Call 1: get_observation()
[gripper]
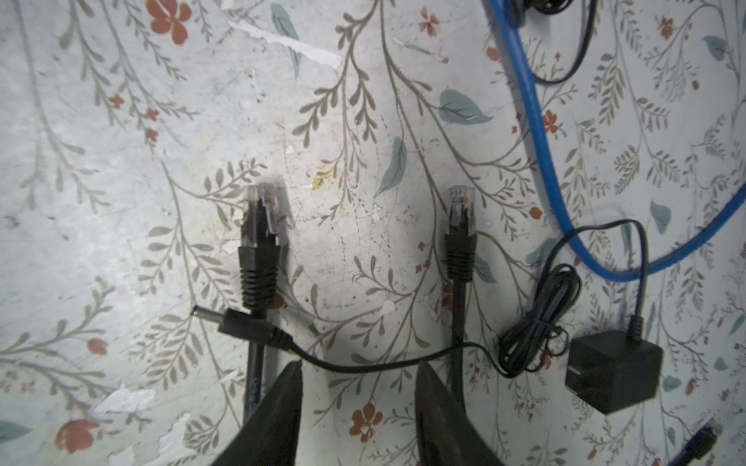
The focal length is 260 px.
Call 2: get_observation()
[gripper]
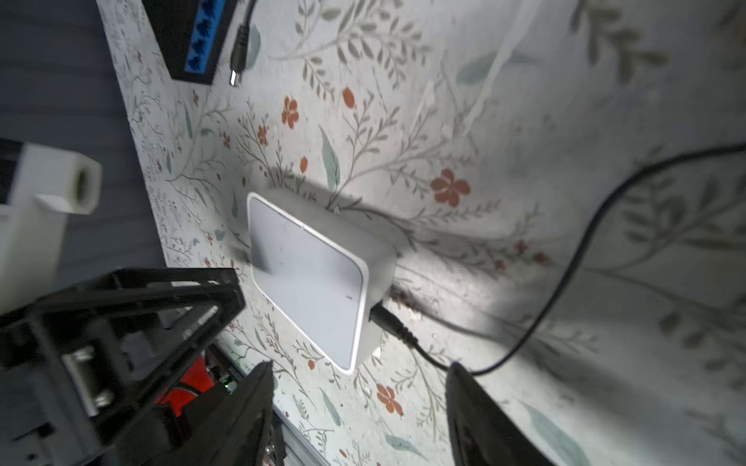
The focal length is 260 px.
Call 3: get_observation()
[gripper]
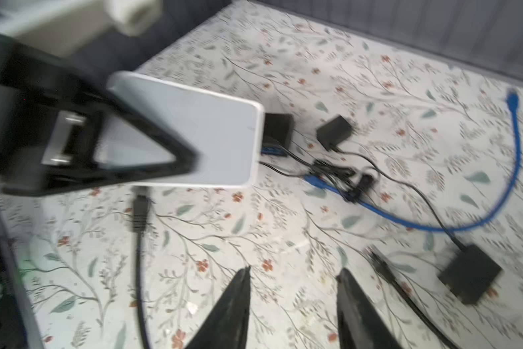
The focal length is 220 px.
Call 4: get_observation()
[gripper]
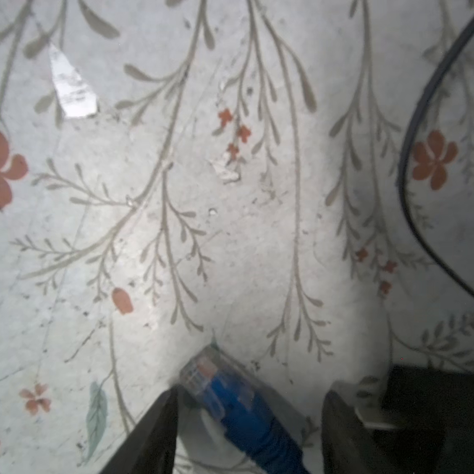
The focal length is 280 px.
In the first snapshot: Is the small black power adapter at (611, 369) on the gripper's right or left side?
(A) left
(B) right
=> (B) right
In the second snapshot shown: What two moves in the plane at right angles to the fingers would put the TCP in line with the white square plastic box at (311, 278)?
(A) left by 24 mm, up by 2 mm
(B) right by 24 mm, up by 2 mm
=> (A) left by 24 mm, up by 2 mm
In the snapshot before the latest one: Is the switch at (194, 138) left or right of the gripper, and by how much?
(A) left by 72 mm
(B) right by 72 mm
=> (A) left by 72 mm
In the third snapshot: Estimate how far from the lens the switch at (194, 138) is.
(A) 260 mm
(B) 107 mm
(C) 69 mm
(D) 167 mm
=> (D) 167 mm
